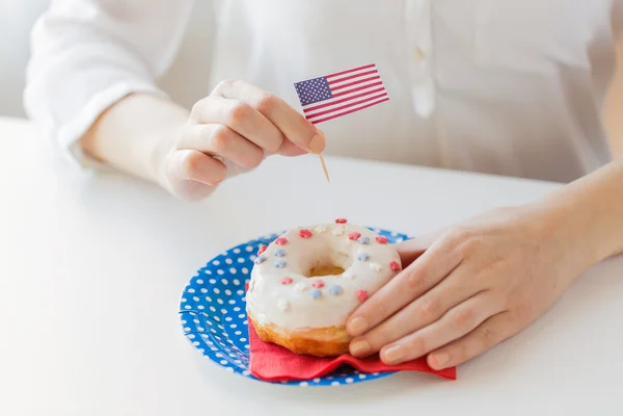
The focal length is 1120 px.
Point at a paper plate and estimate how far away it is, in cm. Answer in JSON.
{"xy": [229, 317], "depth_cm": 72.5}
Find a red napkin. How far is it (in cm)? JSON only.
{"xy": [316, 366], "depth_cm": 66.0}
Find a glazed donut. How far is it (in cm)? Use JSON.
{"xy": [317, 285], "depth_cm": 68.0}
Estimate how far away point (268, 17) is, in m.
0.96
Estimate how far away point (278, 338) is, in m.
0.67
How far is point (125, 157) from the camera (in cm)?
87.8
